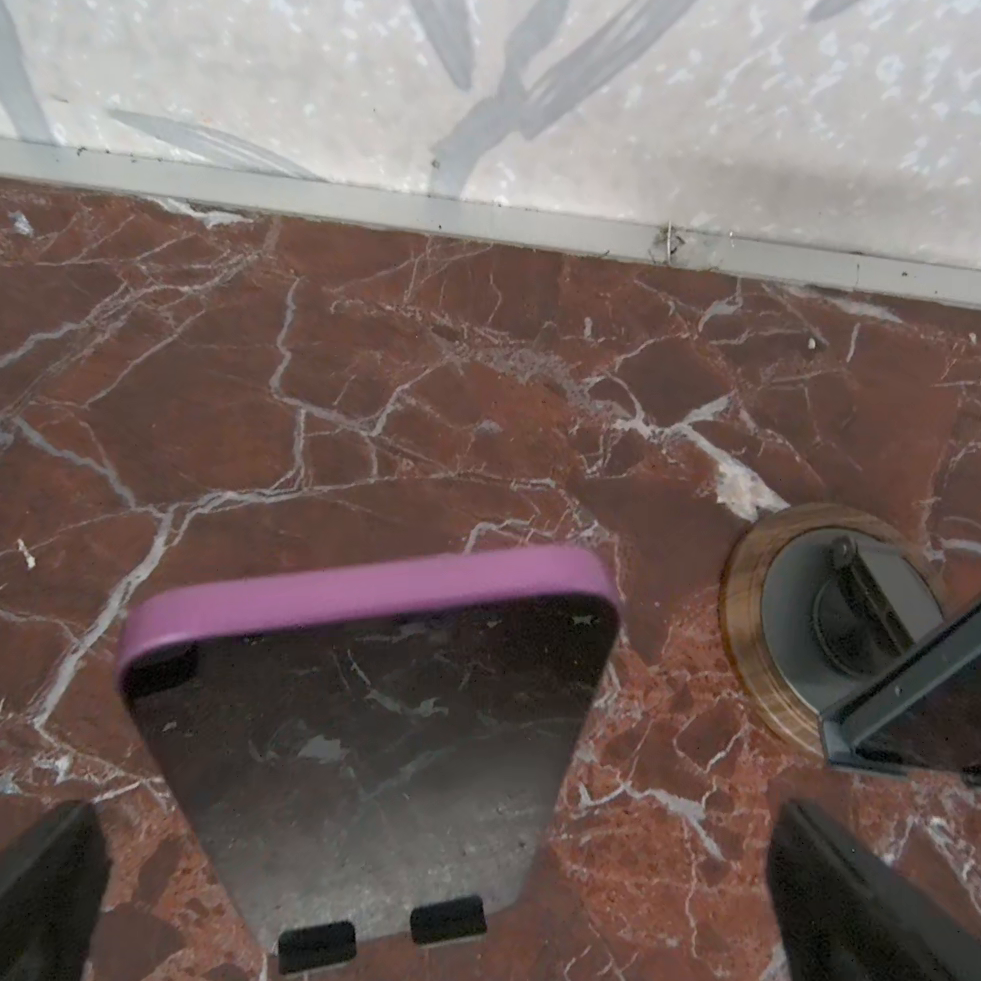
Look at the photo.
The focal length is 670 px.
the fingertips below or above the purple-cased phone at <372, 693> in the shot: below
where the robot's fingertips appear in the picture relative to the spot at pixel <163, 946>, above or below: above
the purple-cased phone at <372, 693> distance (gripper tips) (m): 0.02
